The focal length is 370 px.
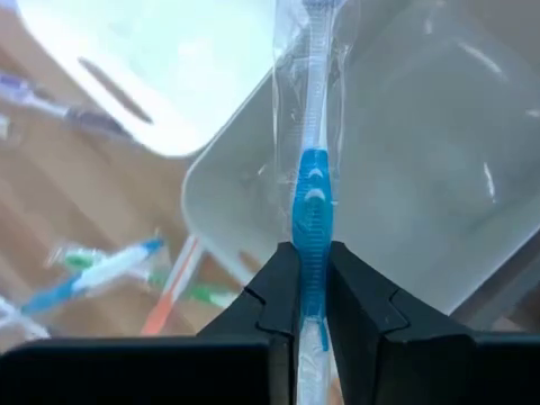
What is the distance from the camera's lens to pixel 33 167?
11.42 inches

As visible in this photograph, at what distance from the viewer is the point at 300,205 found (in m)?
0.10

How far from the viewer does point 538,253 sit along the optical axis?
0.21 meters

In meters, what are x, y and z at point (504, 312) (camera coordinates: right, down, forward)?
(0.141, 0.066, 0.215)

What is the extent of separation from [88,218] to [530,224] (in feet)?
0.94

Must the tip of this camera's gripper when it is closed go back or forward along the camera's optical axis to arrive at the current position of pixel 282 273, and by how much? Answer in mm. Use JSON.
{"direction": "back", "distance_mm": 26}

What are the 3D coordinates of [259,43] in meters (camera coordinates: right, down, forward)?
(-0.007, -0.104, 0.240)

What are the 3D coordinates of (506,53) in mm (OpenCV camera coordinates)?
(139, -87, 207)

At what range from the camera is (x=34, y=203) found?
11.48 inches

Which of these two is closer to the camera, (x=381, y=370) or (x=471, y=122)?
(x=381, y=370)

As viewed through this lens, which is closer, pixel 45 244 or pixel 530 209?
pixel 530 209

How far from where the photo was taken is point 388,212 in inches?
8.96

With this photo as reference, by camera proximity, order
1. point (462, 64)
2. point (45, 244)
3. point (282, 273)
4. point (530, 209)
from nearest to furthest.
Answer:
point (282, 273) → point (530, 209) → point (462, 64) → point (45, 244)

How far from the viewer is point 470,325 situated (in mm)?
219

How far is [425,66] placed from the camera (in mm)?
217

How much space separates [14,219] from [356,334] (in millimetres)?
313

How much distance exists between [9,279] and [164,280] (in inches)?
5.42

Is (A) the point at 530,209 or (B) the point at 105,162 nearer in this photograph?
(A) the point at 530,209

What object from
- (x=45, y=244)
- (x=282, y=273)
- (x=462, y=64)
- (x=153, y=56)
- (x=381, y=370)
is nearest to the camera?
(x=381, y=370)

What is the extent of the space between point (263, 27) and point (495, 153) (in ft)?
0.54

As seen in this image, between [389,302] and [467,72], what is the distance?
0.20m

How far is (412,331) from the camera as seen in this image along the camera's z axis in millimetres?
59

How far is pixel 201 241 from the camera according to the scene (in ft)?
0.57

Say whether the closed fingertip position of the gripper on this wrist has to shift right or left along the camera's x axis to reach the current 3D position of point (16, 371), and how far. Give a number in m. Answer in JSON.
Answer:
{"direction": "left", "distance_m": 0.039}

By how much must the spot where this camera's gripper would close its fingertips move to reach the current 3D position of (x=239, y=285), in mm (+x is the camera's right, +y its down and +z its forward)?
(-36, 39, 144)

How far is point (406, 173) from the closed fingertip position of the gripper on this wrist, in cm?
13.9

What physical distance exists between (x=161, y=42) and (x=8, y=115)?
0.14 m
